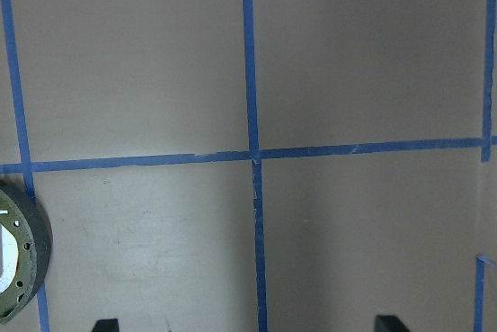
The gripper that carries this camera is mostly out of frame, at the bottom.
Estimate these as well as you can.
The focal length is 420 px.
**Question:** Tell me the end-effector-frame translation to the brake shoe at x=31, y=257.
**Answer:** 20.0 cm to the left; 5.7 cm down; 26.4 cm forward.

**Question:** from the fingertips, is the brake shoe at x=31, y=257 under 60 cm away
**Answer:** Yes.

